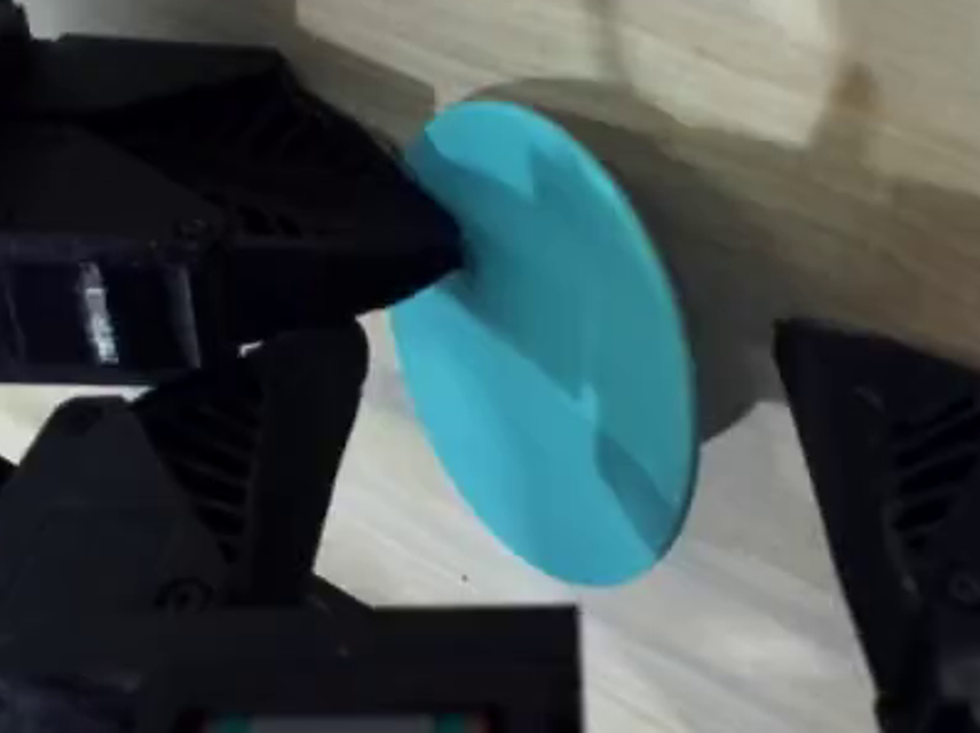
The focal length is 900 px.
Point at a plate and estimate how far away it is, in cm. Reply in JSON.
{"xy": [559, 368], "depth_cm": 20.3}
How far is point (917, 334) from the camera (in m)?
0.191
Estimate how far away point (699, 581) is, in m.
0.270
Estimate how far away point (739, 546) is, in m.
0.254
